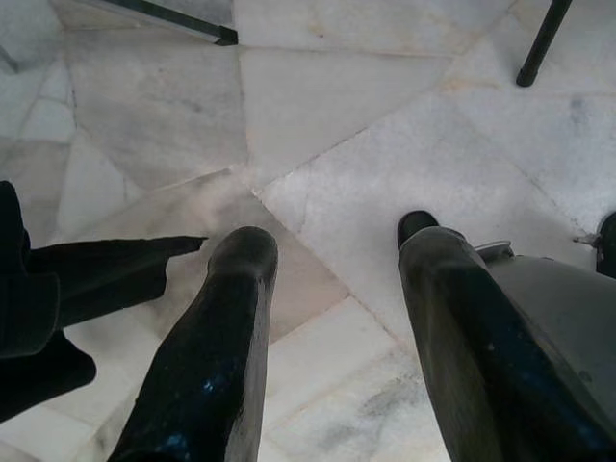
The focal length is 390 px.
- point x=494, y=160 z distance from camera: 570mm
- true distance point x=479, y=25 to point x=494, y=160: 196mm
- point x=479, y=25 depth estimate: 555mm
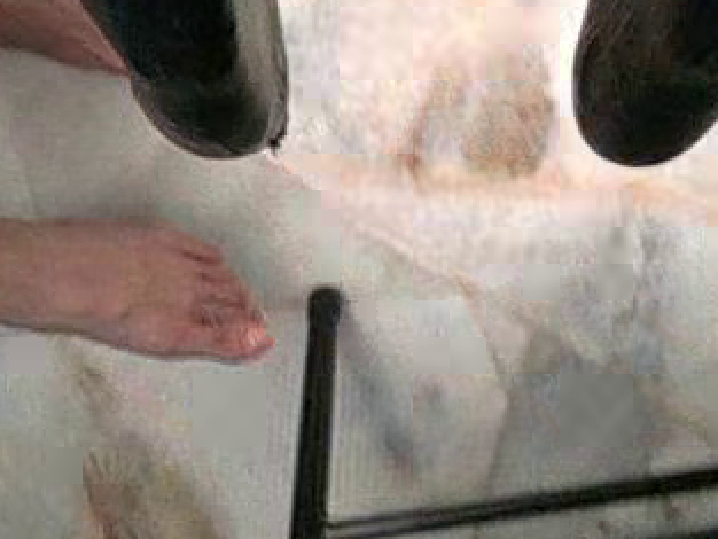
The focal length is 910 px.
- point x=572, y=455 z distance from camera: 655mm
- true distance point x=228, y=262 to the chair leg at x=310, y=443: 173mm
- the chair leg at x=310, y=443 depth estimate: 559mm
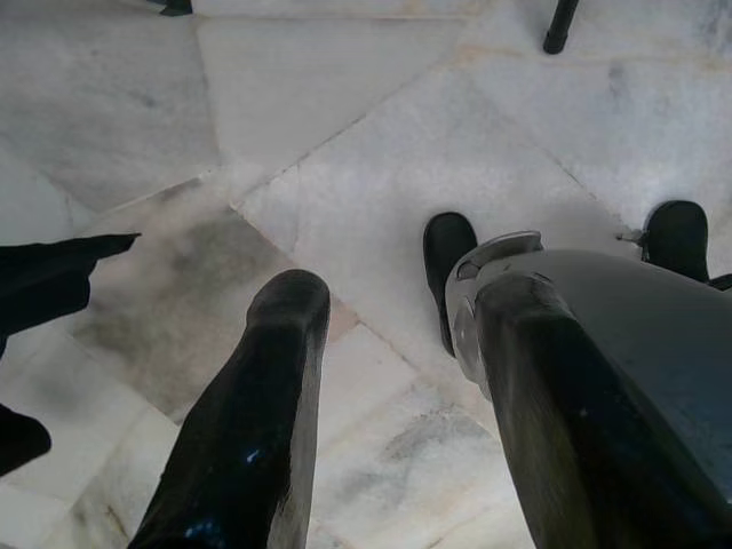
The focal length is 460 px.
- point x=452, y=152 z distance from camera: 563mm
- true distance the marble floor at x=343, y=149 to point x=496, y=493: 510mm
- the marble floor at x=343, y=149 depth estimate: 572mm
